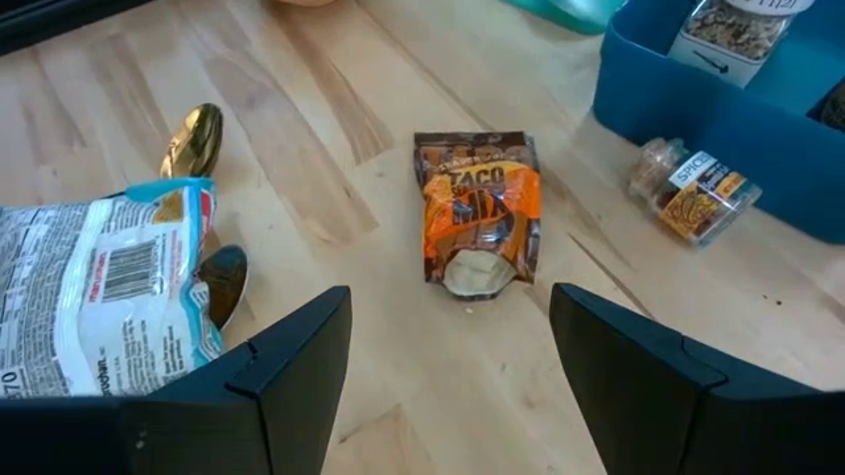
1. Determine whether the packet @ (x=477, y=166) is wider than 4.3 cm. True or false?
true
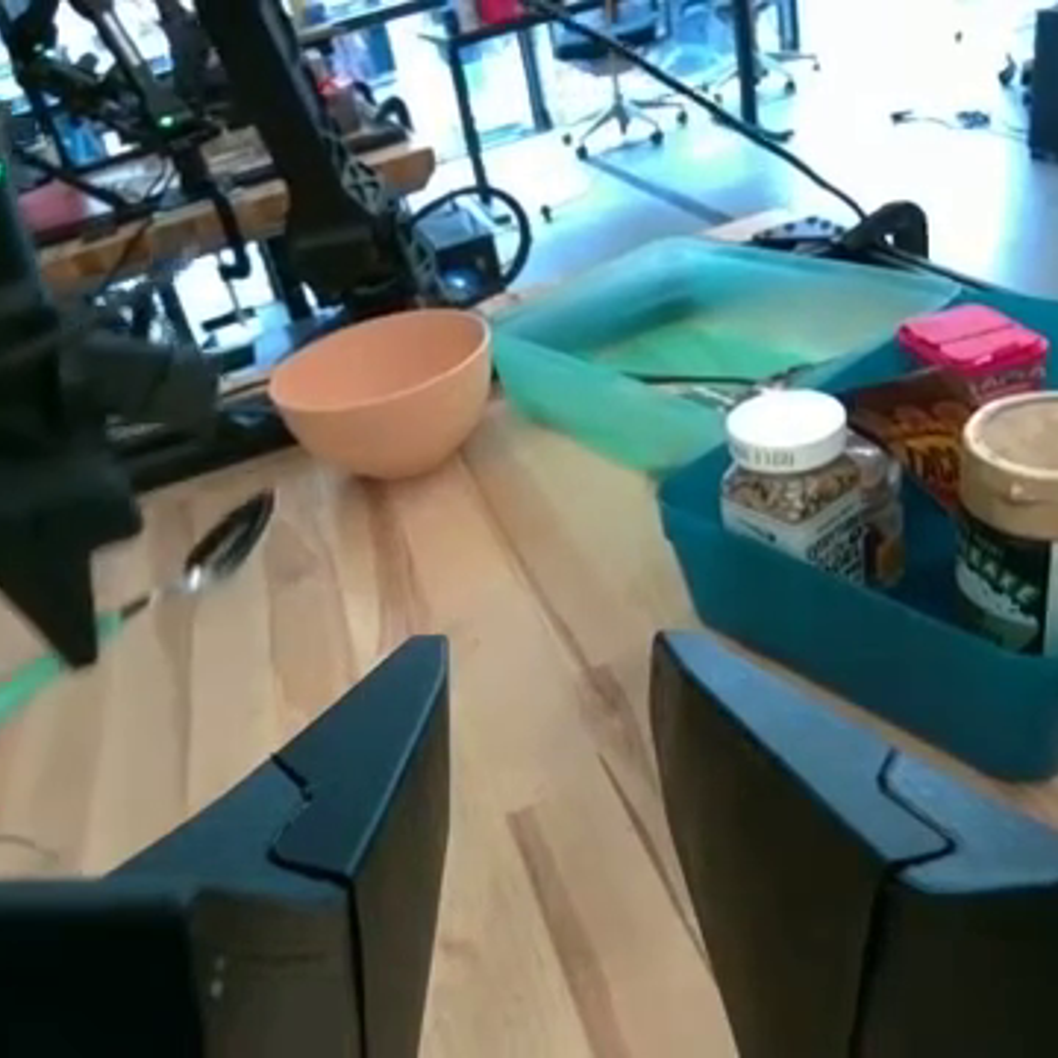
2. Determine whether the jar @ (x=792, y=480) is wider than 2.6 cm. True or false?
true
